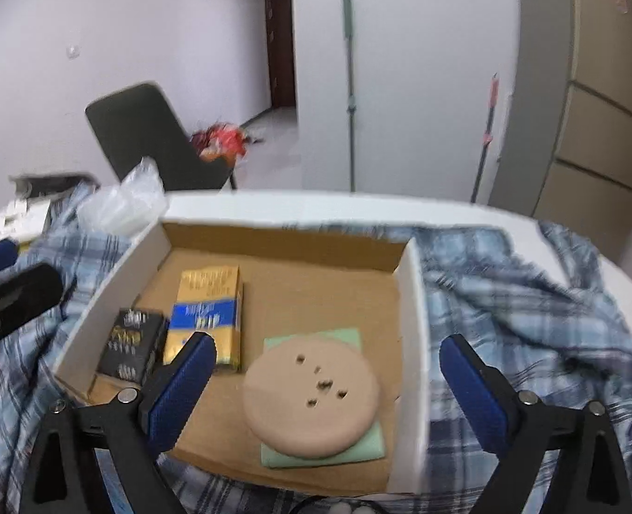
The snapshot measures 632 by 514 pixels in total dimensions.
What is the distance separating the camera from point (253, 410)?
14.4 cm

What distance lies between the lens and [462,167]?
1.158 meters

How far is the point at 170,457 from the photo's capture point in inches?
5.32

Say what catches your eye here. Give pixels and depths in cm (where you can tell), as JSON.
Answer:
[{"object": "clear plastic bag", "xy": [121, 204]}, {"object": "shallow cardboard box", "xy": [411, 343], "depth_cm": 17.4}, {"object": "green cloth", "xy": [361, 447], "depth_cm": 13.4}, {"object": "blue plaid cloth", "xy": [512, 316], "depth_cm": 19.0}, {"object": "black tissue pack", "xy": [133, 343], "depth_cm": 17.4}]

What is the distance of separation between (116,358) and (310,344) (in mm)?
145

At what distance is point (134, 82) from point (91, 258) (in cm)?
204.6

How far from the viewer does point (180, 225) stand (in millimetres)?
255

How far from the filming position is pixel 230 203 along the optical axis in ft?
1.199

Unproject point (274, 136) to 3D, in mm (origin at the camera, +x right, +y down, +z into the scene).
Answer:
(-451, -1277, 2850)

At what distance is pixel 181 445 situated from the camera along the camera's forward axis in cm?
14.2

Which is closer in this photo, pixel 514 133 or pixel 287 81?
pixel 514 133

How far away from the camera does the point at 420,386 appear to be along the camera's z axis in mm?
138

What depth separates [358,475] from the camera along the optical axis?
0.427 ft

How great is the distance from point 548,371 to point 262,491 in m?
0.218

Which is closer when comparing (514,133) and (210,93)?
(514,133)

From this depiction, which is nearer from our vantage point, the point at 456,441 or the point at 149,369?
the point at 456,441

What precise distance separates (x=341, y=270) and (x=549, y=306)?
0.614 feet

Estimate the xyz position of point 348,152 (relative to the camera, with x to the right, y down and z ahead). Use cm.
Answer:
(14.8, -48.5, 126.3)
